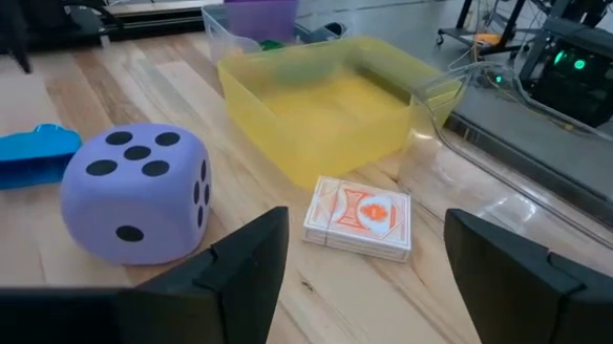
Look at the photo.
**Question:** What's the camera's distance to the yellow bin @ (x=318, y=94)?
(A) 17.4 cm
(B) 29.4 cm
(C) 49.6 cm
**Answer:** C

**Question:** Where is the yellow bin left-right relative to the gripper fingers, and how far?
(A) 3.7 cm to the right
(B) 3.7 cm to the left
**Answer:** B

